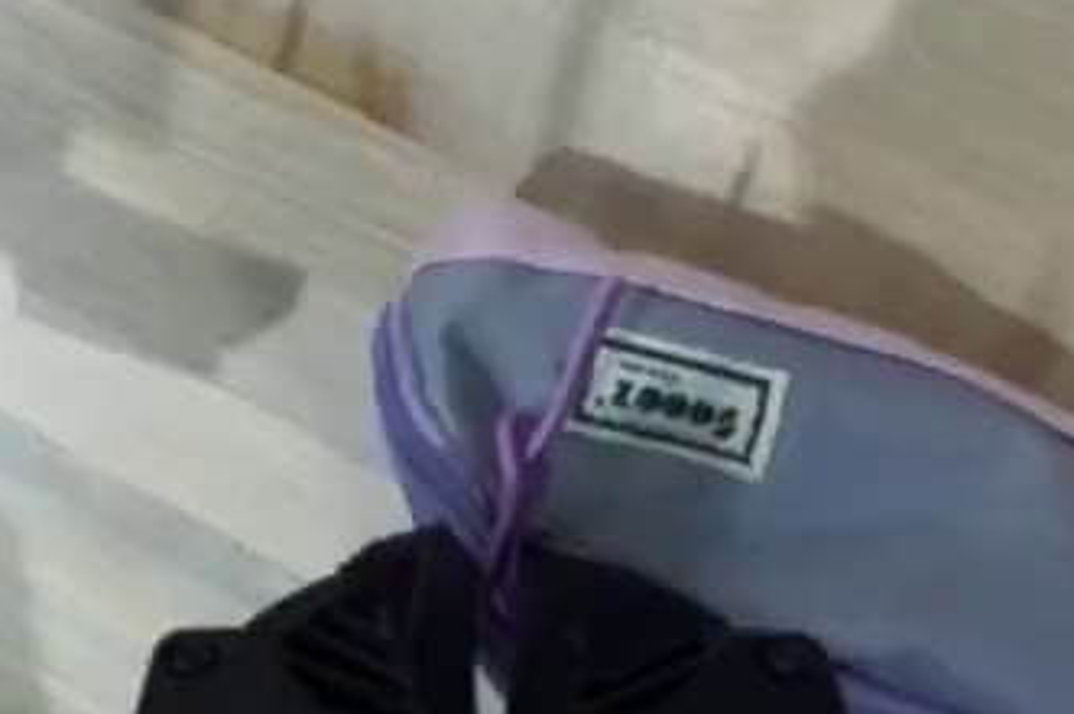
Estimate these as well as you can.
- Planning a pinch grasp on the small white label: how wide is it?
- 2.0 cm
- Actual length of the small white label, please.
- 3.6 cm
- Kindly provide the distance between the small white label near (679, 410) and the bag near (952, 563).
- 5.6 cm
